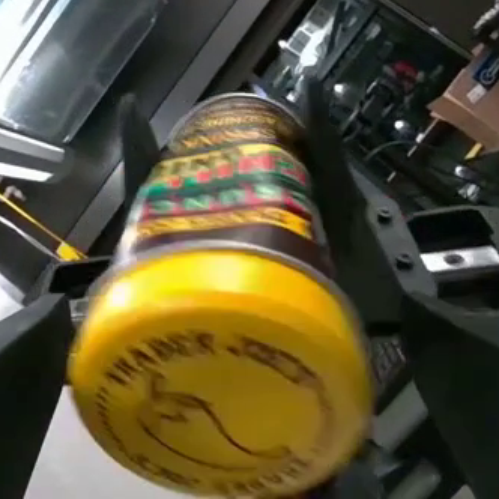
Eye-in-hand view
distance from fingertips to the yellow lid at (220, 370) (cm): 3
